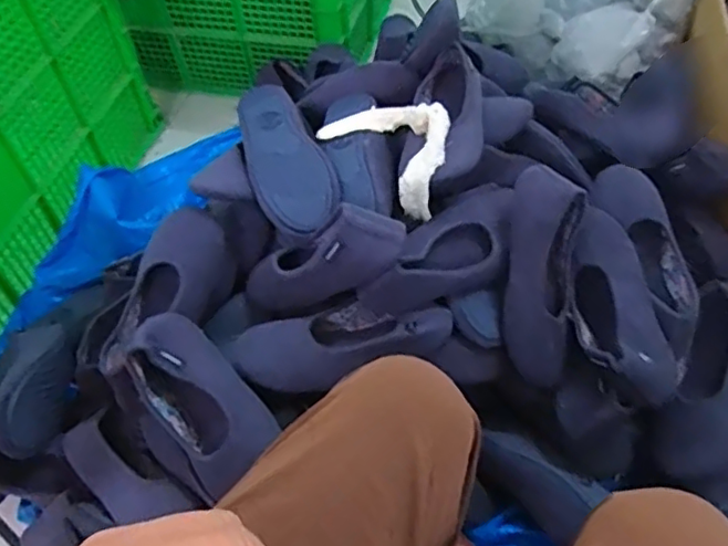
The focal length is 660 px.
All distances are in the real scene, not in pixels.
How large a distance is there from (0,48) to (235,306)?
534mm

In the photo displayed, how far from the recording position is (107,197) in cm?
113.6

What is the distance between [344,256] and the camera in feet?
2.349

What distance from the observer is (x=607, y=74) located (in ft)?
3.997

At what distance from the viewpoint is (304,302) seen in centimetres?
77.7

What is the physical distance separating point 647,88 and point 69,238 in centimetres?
102.9

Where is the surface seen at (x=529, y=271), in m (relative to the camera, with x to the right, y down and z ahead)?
(0.197, -0.002, 0.785)

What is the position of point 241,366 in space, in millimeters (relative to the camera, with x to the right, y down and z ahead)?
(-142, 109, 764)

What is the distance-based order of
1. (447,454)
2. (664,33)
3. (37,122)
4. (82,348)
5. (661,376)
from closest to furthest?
(447,454) → (661,376) → (82,348) → (37,122) → (664,33)

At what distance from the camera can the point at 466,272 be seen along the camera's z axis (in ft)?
2.580

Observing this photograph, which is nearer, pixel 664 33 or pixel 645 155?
pixel 645 155

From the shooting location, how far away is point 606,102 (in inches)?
42.63

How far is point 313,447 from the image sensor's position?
1.414 ft

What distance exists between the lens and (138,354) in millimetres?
727

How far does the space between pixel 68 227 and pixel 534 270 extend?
2.552 ft

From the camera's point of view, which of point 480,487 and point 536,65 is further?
point 536,65

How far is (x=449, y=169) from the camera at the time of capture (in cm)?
78.3

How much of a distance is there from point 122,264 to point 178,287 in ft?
0.519

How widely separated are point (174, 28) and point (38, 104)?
37.0 centimetres

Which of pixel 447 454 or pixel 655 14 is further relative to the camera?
pixel 655 14

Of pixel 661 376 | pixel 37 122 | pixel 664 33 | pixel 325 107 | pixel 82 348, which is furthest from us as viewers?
pixel 664 33

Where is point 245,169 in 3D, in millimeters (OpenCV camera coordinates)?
(-156, -136, 863)

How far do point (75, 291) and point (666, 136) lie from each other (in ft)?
3.302
